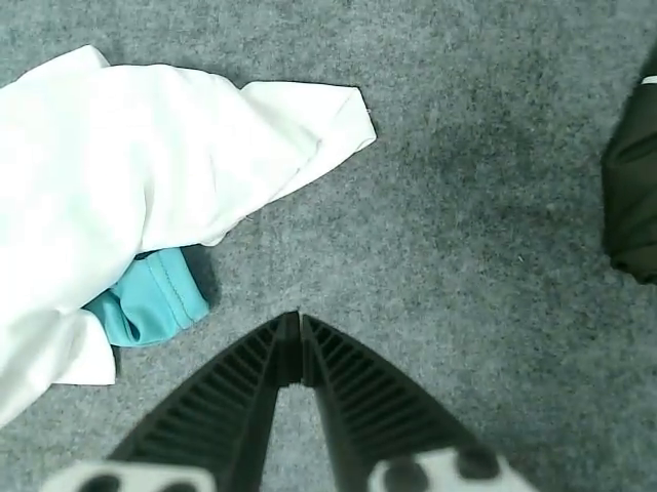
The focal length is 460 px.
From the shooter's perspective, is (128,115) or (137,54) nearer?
(128,115)

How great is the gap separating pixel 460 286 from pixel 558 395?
7.6cm

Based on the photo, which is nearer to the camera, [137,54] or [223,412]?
[223,412]

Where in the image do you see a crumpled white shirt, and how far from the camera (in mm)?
[145, 174], 226 mm

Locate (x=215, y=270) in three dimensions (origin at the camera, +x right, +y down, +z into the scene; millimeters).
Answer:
(-62, 13, 258)

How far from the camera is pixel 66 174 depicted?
8.73 inches

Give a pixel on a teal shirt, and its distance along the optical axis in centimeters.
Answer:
(149, 311), 24.5 centimeters

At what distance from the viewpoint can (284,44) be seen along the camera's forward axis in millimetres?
250

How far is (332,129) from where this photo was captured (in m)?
0.243

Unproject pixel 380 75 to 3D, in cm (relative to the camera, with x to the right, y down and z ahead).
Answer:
(2.9, -9.2, 24.7)

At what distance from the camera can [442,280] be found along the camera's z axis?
24.7 cm

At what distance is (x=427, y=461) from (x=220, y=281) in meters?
0.197

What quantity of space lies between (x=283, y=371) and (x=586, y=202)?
19.8 centimetres

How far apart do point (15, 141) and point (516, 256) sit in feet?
0.835

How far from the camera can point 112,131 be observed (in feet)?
0.736

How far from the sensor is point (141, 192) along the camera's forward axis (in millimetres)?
227

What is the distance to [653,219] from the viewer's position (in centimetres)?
21.1

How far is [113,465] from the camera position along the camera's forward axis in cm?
7.5

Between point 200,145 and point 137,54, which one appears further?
point 137,54
